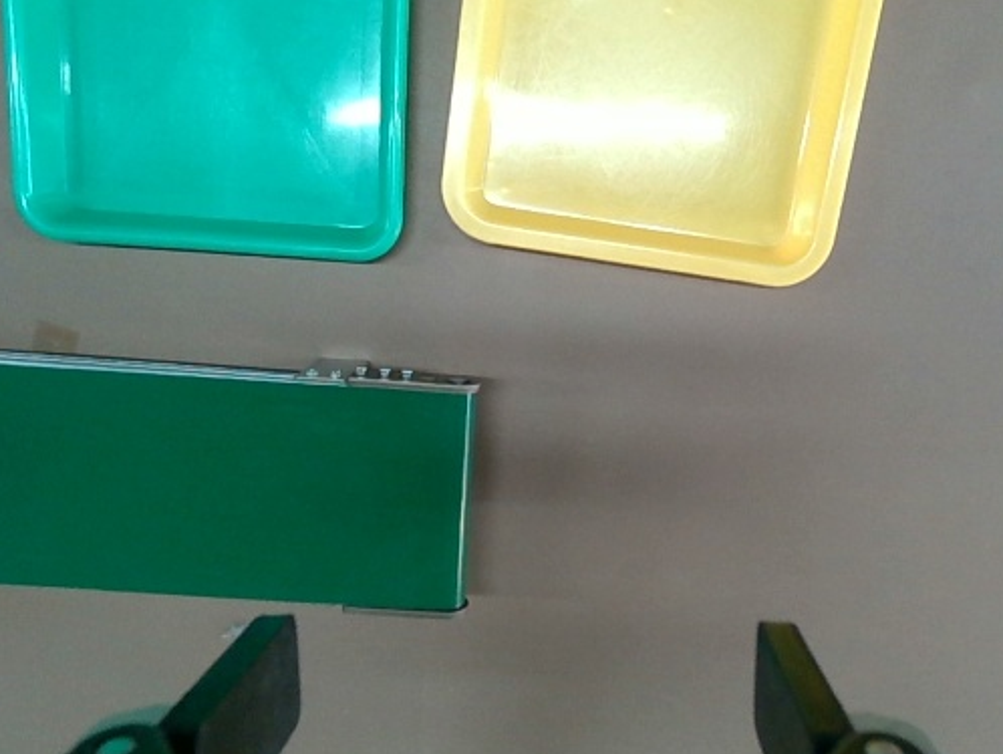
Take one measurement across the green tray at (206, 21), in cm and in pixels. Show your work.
Real span ≈ 25.2 cm
Opposite edges: (7, 64), (405, 64)
Apparent span = 405 − 7 = 398 px
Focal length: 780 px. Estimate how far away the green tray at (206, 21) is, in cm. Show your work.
Depth = focal length × real span / apparent span = 780 × 25.2 / 398 = 49.4 cm
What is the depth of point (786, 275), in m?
0.532
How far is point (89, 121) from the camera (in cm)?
52.0
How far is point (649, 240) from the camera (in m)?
0.538
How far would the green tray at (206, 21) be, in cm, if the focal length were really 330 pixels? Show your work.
Depth = focal length × real span / apparent span = 330 × 25.2 / 398 = 20.9 cm
